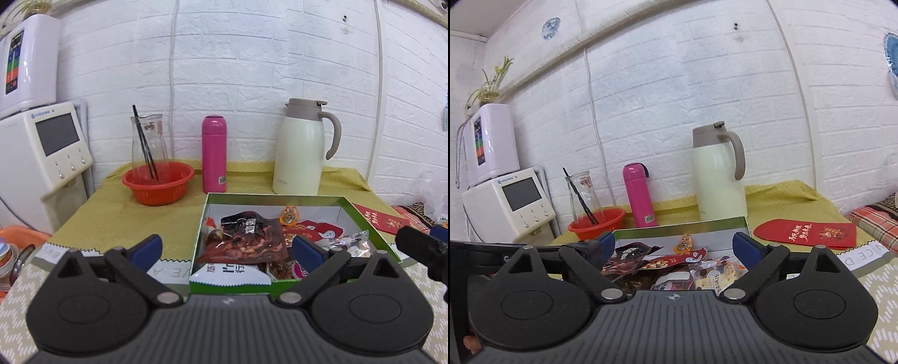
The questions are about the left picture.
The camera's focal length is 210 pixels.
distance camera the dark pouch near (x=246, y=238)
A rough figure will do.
0.28 metres.
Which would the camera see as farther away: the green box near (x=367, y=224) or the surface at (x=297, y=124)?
The surface at (x=297, y=124).
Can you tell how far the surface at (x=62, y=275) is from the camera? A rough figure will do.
0.06 metres.
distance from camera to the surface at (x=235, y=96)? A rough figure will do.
0.54 metres.
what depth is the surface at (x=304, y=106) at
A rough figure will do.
0.46 metres.
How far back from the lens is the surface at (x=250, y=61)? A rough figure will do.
0.50 metres.
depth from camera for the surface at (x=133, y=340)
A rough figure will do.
0.04 metres.
